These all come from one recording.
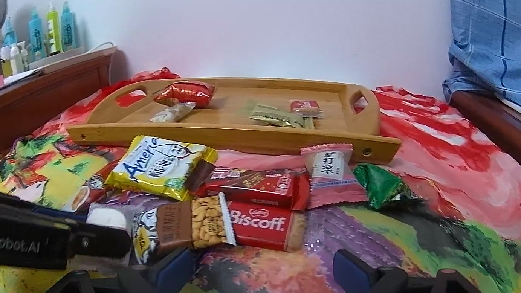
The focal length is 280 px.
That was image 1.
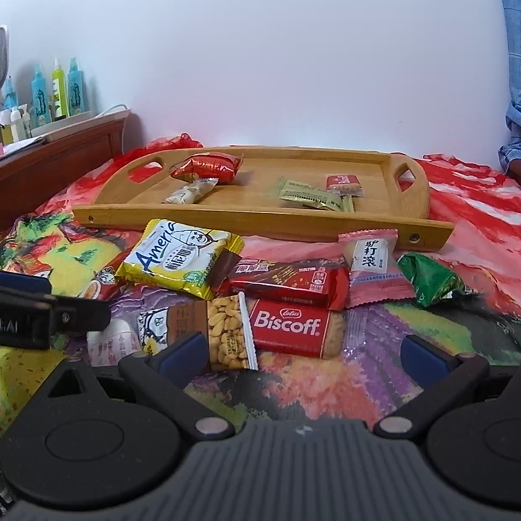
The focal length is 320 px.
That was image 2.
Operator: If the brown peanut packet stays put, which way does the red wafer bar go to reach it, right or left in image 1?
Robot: Left.
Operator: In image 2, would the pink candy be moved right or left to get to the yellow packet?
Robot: Left.
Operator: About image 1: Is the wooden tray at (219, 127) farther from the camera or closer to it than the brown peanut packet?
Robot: Farther.
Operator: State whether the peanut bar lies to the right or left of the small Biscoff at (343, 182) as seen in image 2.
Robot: Left.
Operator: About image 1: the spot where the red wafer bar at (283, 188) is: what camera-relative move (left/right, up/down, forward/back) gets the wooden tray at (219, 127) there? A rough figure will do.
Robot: 56 mm to the right, 56 mm down, 59 mm back.
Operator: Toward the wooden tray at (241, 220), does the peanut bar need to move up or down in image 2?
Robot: Up.
